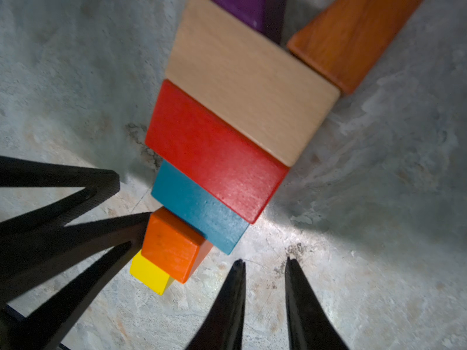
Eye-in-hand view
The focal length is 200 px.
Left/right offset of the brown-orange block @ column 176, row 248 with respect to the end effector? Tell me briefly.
Looks like 1.6in to the left.

